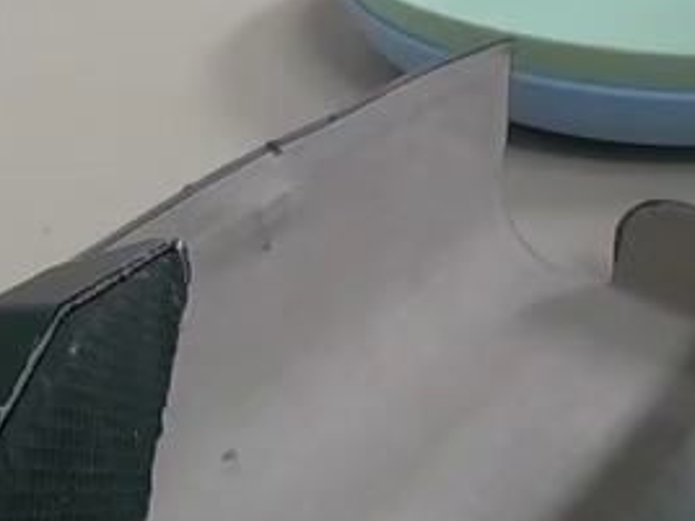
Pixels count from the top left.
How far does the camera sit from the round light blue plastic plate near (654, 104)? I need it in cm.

~25 cm

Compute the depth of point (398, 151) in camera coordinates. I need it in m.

~0.19 m

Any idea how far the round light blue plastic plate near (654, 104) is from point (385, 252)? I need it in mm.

~92 mm

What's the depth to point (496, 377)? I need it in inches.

~8 in

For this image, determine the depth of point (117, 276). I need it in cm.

~9 cm

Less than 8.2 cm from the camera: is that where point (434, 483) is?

nope

